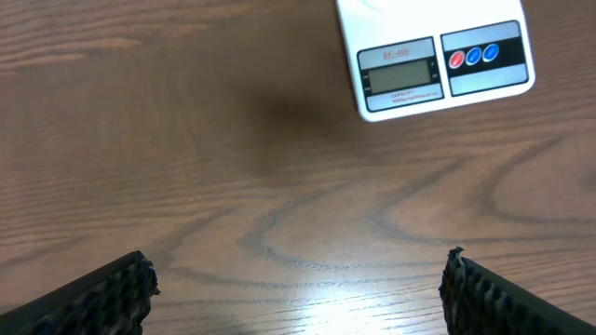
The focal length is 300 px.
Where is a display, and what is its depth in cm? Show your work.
Pixel: (408, 74)
Endpoints: (370, 82), (428, 70)
Size in pixels = sqrt((428 - 370)^2 + (82 - 70)^2) = 59 px
Physical size: about 5.1 cm
Distance = focal length * physical size / size in pixels = 300 * 5.1 / 59 = 25.9 cm
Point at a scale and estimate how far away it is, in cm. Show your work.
Pixel: (440, 52)
Endpoints: (348, 62), (526, 29)
Size in pixels = sqrt((526 - 348)^2 + (62 - 29)^2) = 181 px
Physical size: about 15.3 cm
Distance = focal length * physical size / size in pixels = 300 * 15.3 / 181 = 25.4 cm
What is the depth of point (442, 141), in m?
0.27
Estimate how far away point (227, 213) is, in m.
0.28
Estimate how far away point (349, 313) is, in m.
0.26
